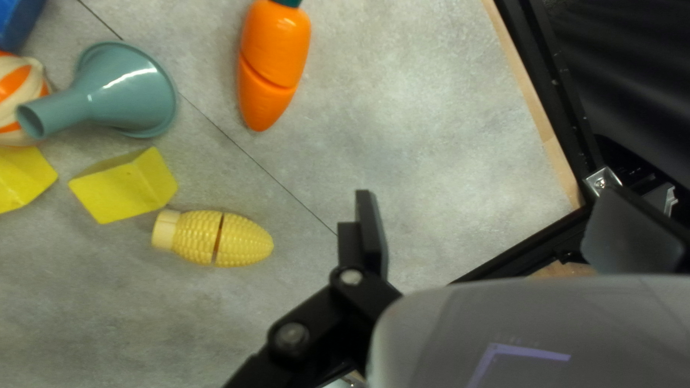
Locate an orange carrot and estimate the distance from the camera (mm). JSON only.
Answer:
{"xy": [277, 46], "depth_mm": 187}

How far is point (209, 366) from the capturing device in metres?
0.376

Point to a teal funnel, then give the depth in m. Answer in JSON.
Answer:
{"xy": [133, 90], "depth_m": 0.200}

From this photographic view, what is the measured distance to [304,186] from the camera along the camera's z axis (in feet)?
0.894

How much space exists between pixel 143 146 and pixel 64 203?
0.234ft

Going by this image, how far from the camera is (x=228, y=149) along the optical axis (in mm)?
249

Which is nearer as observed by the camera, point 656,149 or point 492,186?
point 492,186

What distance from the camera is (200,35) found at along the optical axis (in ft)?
0.683

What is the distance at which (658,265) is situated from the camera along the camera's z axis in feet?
0.382

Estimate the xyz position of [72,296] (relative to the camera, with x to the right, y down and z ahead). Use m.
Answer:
(-0.211, 0.078, 0.302)

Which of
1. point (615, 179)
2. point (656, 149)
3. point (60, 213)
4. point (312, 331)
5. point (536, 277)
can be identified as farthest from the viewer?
point (656, 149)

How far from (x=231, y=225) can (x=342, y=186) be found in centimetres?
8.0

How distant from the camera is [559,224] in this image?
319 millimetres

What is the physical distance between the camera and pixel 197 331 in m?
0.345

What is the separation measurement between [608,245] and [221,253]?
20.7 centimetres

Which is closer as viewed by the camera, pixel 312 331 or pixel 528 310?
pixel 528 310

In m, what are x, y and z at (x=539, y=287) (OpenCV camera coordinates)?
(0.041, 0.019, 0.081)

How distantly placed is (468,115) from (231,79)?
0.151 meters

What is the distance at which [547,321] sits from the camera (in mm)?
73
